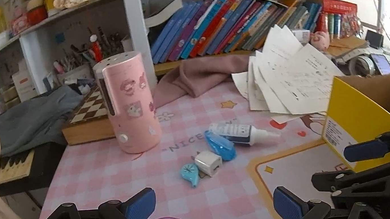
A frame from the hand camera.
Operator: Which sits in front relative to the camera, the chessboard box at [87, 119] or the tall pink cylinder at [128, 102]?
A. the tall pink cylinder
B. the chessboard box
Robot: A
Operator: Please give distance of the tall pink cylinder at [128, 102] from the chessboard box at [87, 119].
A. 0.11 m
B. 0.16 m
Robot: B
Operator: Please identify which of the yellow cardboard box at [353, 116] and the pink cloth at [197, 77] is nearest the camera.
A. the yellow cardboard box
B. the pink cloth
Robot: A
